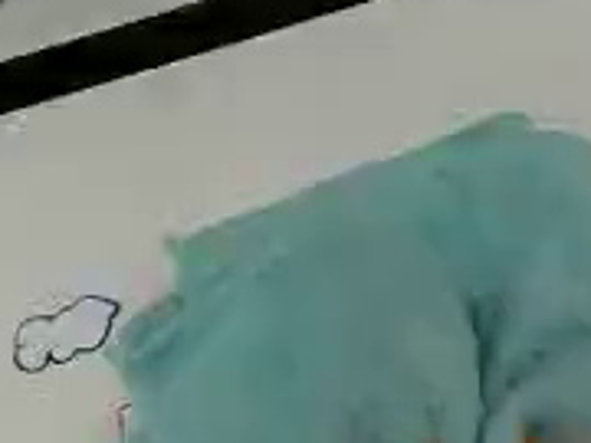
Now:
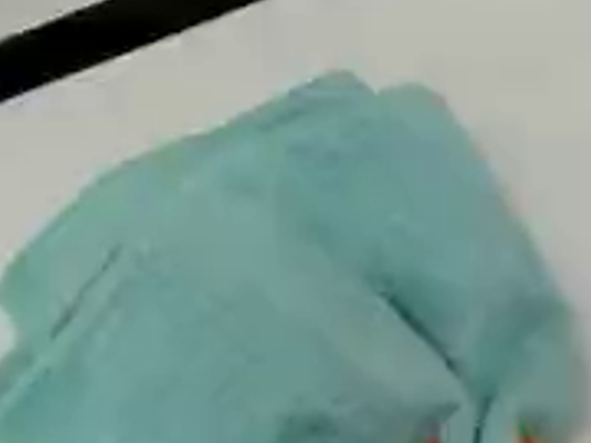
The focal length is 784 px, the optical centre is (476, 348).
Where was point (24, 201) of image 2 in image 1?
[102, 176]
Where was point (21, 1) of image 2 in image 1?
[107, 2]
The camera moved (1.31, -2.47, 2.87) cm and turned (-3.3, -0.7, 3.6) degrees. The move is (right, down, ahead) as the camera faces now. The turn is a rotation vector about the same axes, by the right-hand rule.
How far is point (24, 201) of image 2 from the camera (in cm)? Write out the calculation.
Match in image 1: (102, 176)
Lens distortion: small
Without the rotation = (102, 176) rotated by (3.3, 0.7, -3.6) degrees = (97, 153)
Shift in x = 97 - 24 = 73 px
Pixels from centre = 97 - 476 = -379 px
Depth = (focal length * move right - pixels from centre * move ahead) / shift = (784 * 1.31 - (-379) * 2.87) / 73 = (1027.04 - (-1087.73)) / 73 = 2114.77 / 73 = 29.0 cm
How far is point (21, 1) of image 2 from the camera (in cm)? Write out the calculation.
Match in image 1: (107, 2)
Lens distortion: small
Without the rotation = (107, 2) rotated by (3.3, 0.7, -3.6) degrees = (86, -27)
Shift in x = 86 - 21 = 65 px
Pixels from centre = 86 - 476 = -390 px
Depth = (focal length * move right - pixels from centre * move ahead) / shift = (784 * 1.31 - (-390) * 2.87) / 65 = (1027.04 - (-1119.3)) / 65 = 2146.34 / 65 = 33.0 cm
